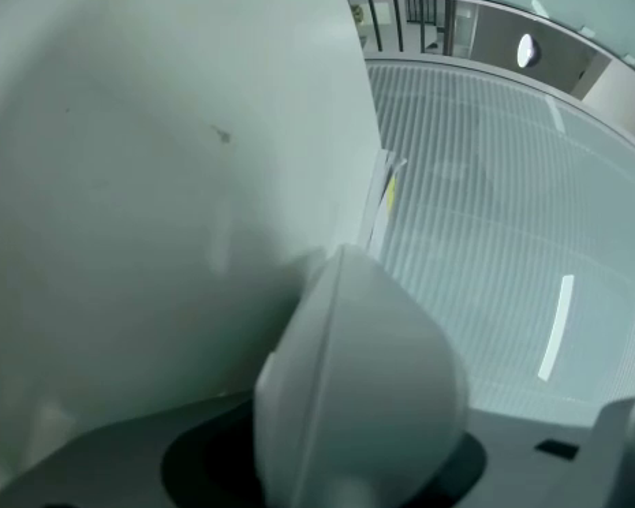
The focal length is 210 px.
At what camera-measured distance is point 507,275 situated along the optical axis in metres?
0.34

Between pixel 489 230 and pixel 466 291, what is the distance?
5.60 inches

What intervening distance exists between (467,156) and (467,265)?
24.6 centimetres

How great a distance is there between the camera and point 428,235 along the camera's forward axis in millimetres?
403

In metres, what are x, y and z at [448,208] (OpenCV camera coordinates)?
(0.274, -0.105, 0.393)

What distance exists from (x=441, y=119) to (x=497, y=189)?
0.20 meters

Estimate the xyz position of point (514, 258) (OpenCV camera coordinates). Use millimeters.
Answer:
(414, -6, 334)

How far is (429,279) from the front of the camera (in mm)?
394

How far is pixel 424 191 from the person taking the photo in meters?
0.41

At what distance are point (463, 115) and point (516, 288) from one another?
415 millimetres

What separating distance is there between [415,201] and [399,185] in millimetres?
51

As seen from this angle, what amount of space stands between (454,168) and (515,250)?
221 mm

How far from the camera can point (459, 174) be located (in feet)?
1.27

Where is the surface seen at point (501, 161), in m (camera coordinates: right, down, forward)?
(0.404, -0.225, 0.356)

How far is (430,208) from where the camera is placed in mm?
405

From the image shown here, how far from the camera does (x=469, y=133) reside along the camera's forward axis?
1.258ft

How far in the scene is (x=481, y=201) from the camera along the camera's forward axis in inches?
14.57

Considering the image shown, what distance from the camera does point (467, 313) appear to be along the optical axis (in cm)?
35.7
